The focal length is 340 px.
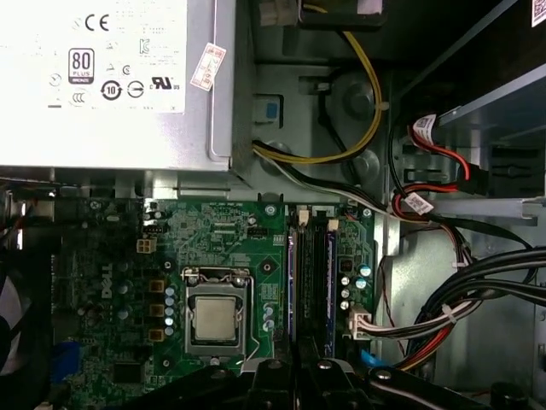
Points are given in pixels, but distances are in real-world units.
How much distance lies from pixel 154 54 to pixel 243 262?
170mm

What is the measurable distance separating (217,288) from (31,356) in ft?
0.382

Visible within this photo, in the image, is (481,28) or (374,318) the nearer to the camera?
(481,28)

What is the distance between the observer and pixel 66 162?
0.113 metres

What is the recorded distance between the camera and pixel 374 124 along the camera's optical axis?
0.210 meters

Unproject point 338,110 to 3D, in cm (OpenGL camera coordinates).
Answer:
(5.2, 7.7, -26.4)

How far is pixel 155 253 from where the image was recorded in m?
0.254

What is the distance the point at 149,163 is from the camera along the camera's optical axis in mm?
113

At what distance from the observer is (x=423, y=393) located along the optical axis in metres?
0.087

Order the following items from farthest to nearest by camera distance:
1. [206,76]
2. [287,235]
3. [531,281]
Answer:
[287,235] > [531,281] > [206,76]

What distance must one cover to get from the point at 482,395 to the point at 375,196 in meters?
0.175

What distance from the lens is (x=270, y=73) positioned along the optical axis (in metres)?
0.263

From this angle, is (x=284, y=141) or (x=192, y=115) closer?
(x=192, y=115)

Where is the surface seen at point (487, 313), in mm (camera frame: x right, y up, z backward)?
(177, -85, -274)

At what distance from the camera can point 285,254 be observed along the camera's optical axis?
10.15 inches

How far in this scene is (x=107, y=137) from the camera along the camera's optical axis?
0.113m

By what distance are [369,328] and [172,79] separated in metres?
0.193

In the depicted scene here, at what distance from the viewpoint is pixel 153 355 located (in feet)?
0.835

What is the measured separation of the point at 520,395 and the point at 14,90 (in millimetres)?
344

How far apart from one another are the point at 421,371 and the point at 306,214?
0.122m

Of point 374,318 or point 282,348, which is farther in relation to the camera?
point 374,318

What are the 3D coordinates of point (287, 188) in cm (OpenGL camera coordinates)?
(1.2, 1.6, -26.3)

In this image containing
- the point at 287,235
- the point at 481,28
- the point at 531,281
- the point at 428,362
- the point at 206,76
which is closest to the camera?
the point at 206,76
